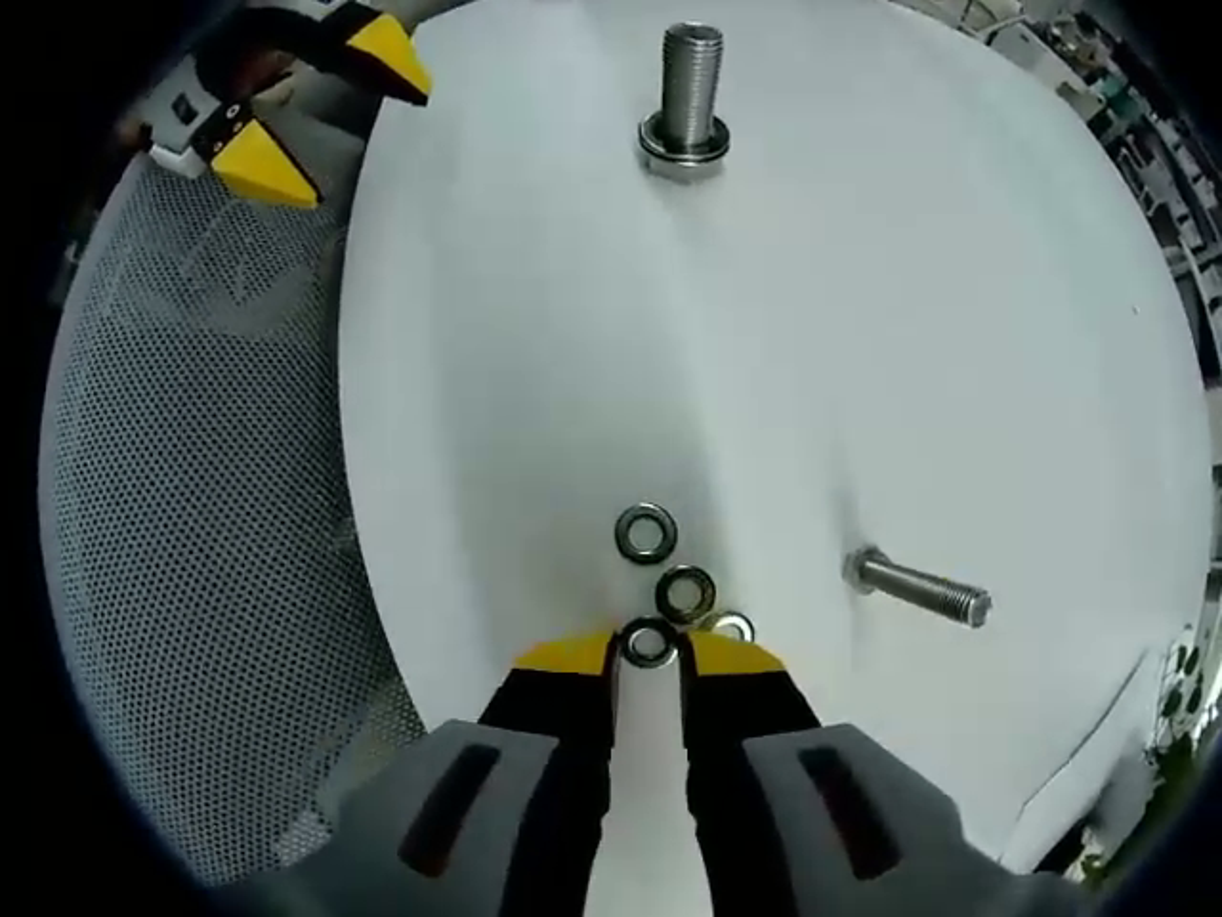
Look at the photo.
Question: Can I get the width of the washer seen at (646, 511)?
Answer: Somewhere near 0.019 m.

Question: How far does the camera sit from the bolt seen at (871, 572)?
Answer: Depth: 0.110 m.

Question: Please compute the straight-line distance between the washer seen at (646, 511) and the bolt seen at (871, 572).
Answer: Around 0.077 m, point to point.

